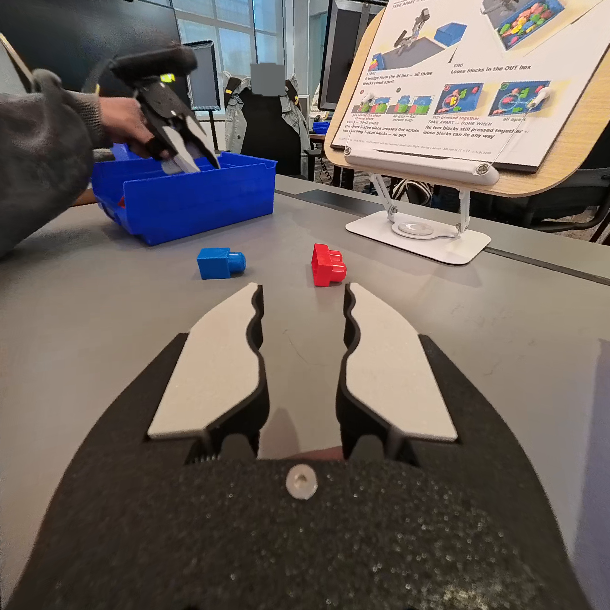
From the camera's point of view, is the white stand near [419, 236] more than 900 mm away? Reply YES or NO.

NO

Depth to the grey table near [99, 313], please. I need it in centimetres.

28.4

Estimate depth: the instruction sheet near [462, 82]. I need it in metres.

0.318

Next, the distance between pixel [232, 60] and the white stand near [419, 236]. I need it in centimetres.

627.0

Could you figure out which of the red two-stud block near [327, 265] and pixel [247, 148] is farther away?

pixel [247, 148]

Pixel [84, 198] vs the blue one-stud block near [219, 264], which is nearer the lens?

blue one-stud block near [219, 264]

